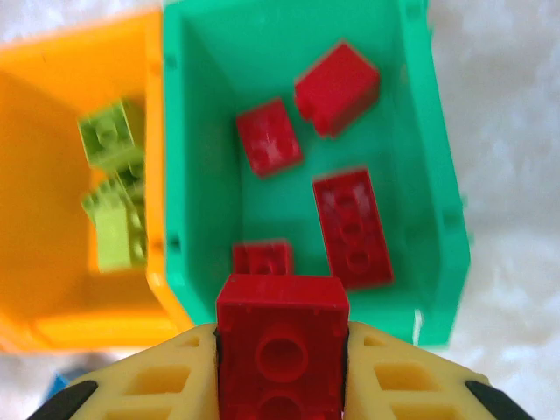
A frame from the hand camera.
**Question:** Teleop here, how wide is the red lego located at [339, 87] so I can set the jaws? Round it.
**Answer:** 5cm

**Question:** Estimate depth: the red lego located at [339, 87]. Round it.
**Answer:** 19cm

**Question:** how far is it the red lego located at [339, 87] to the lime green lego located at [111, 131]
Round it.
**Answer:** 14cm

